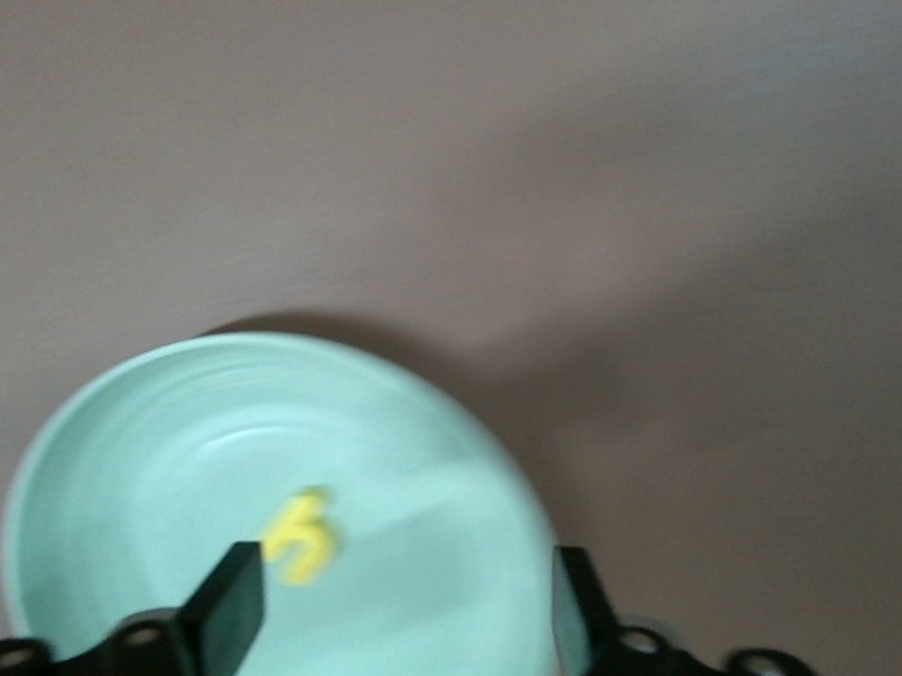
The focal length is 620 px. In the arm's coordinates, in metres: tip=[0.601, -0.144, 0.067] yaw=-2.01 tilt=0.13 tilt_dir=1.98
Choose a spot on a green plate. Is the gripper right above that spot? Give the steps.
Green plate: at (399, 526)
Where the gripper would land: (435, 491)
Offset right in the image: about -0.015 m
Offset up in the image: about -0.016 m
Image right, in the arm's axes = (cos(yaw), sin(yaw)) = (cos(-2.01), sin(-2.01)) = (-0.425, -0.905)
Image up, in the arm's axes = (-sin(yaw), cos(yaw)) = (0.905, -0.425)
Move = offset right * image right + offset up * image up = -0.015 * (-0.425, -0.905) + (-0.016) * (0.905, -0.425) = (-0.008, 0.020) m
Target = tip + move = (0.601, -0.144) + (-0.008, 0.020) = (0.593, -0.124) m
Length of the move = sqrt((-0.008)^2 + 0.020^2) = 0.022 m
Lined up (within 0.02 m)? 0.022 >= 0.02, so no
